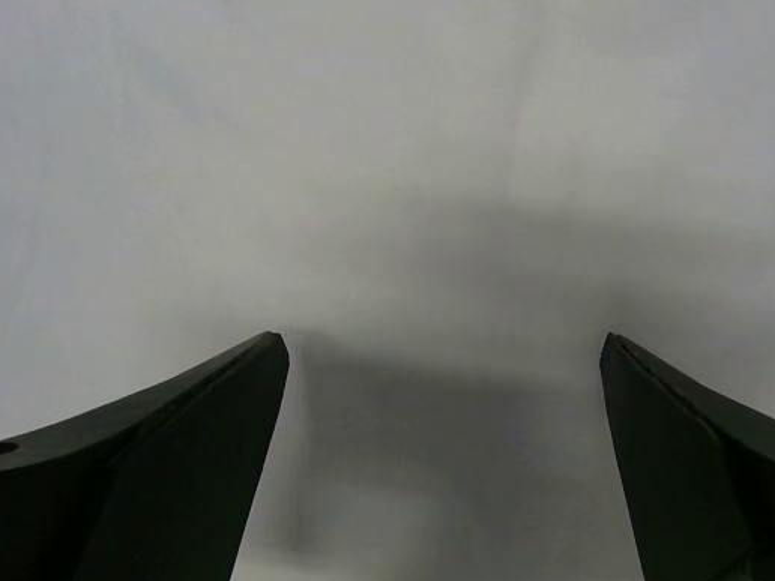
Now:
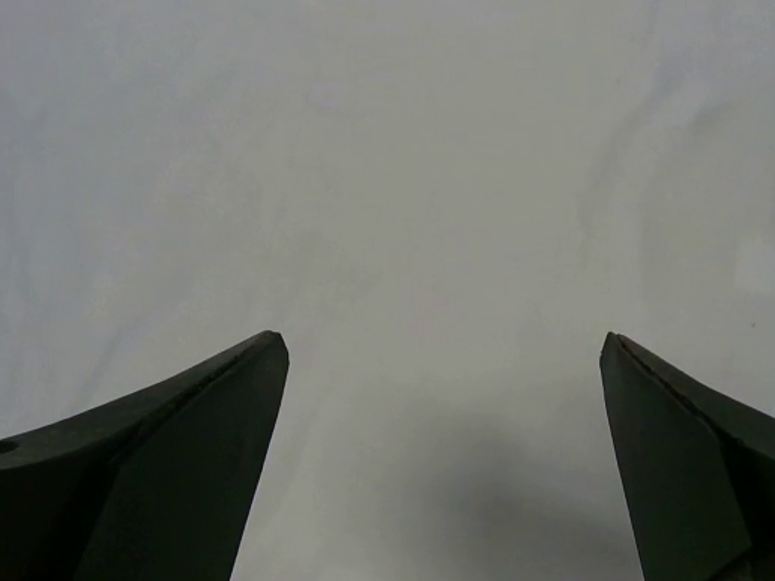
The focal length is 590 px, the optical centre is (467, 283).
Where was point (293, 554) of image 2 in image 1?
out of view
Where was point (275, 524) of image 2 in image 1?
out of view
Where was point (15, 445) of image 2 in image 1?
on the gripper
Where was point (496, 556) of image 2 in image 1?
out of view
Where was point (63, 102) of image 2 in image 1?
out of view
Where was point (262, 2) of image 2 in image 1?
out of view
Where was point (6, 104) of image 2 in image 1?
out of view
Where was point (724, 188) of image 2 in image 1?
hidden
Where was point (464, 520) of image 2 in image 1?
out of view
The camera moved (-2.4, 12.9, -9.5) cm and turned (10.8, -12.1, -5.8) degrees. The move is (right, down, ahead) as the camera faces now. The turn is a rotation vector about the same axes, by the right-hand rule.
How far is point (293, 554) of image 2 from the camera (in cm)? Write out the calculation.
Same point in image 1: out of view, so can't triangulate
Depth ≈ 26.4 cm
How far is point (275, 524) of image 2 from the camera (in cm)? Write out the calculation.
Same point in image 1: out of view, so can't triangulate
Depth ≈ 26.8 cm
